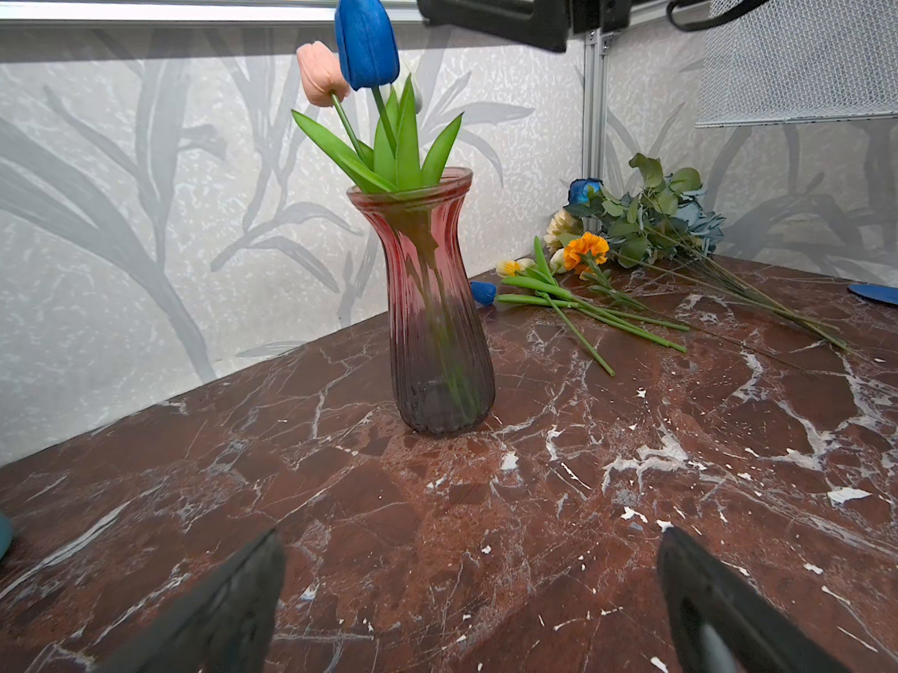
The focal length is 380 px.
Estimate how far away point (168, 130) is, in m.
0.445
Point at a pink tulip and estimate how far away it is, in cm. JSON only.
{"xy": [320, 66], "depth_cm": 27.9}
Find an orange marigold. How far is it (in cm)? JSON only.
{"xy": [593, 246], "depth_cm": 62.1}
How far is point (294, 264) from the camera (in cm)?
57.1
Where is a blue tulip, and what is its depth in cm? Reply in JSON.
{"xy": [361, 22], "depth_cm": 19.9}
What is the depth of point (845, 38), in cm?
49.4
